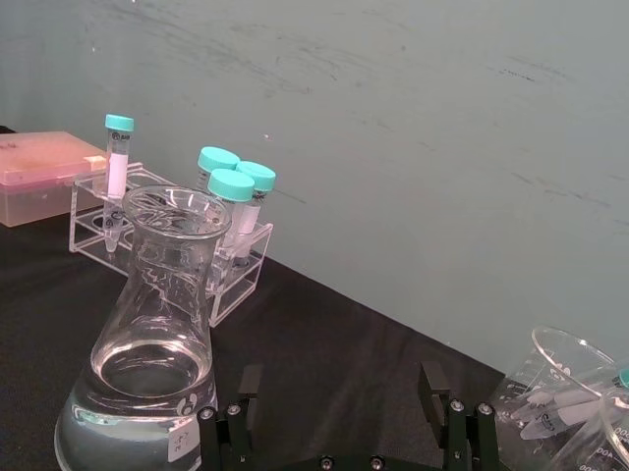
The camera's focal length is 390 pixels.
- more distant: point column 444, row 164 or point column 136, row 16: point column 136, row 16
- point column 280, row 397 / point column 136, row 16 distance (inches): 29.0
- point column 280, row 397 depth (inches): 11.5
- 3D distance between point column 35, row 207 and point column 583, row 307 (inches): 29.6
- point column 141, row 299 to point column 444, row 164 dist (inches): 21.6
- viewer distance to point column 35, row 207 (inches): 14.1
